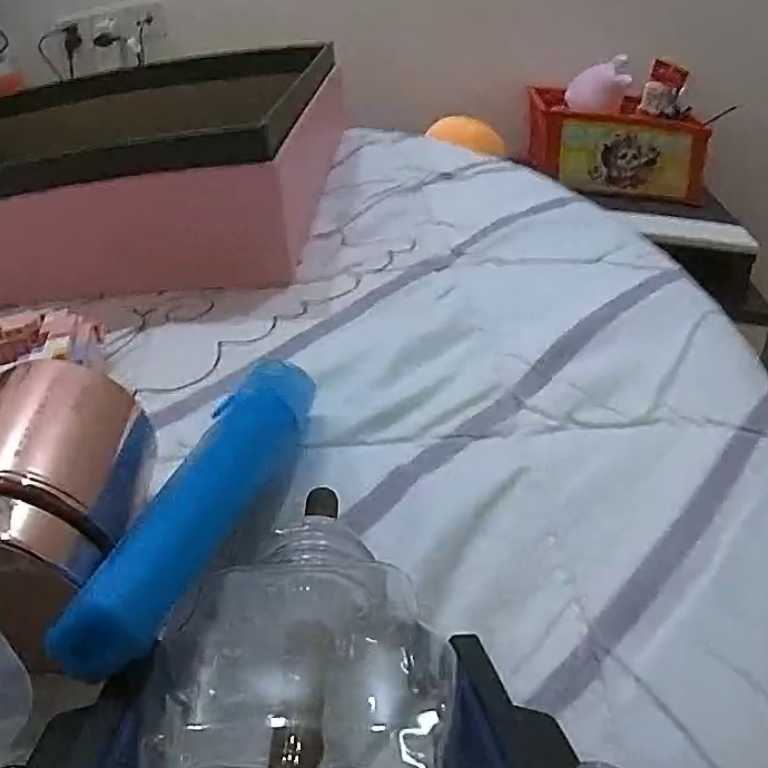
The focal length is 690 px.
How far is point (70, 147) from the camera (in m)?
0.417
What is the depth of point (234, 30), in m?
1.154
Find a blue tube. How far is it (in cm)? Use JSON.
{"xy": [253, 439], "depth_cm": 13.5}
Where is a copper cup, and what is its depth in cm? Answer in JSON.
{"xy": [36, 489], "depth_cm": 11.8}
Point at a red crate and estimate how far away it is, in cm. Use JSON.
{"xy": [630, 153], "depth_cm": 100.4}
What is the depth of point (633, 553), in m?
0.132
